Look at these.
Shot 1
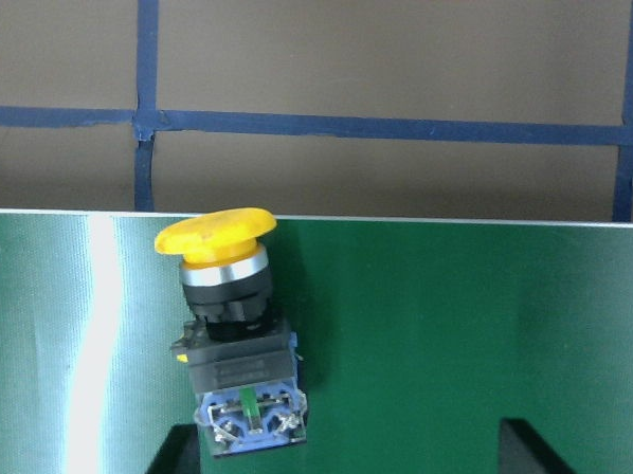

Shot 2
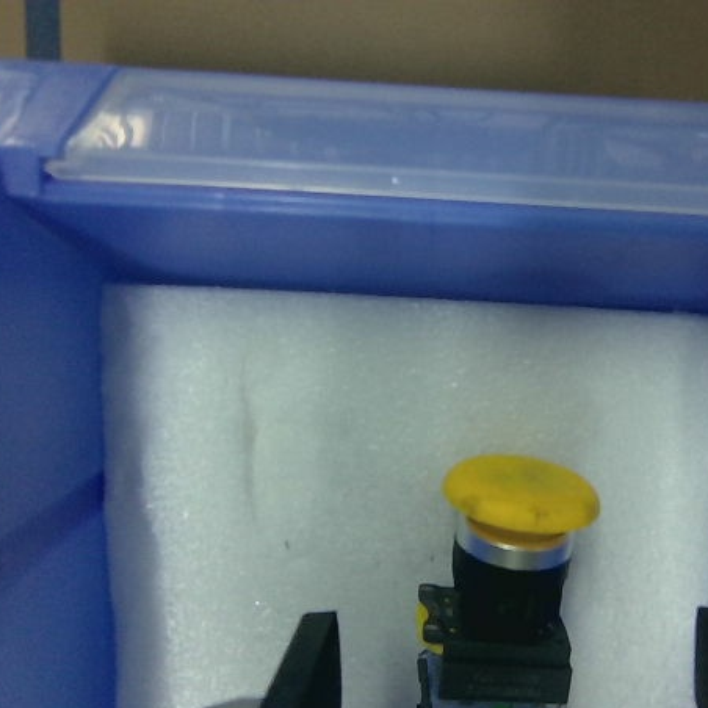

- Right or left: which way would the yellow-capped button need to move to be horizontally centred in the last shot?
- left
